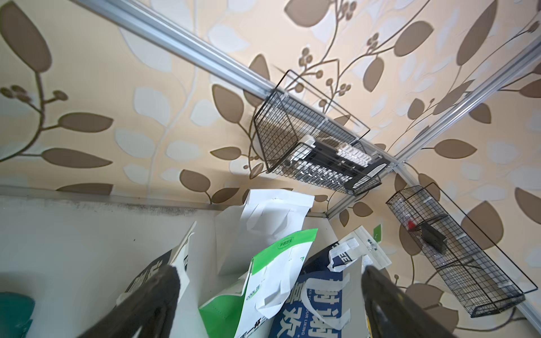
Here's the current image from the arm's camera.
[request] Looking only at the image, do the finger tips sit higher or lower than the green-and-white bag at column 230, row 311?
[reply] higher
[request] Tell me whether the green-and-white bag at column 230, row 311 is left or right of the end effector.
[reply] left
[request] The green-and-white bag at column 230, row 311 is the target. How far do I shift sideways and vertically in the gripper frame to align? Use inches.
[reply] 3.3in left and 13.7in down
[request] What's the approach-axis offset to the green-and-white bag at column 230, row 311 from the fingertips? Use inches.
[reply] 6.6in
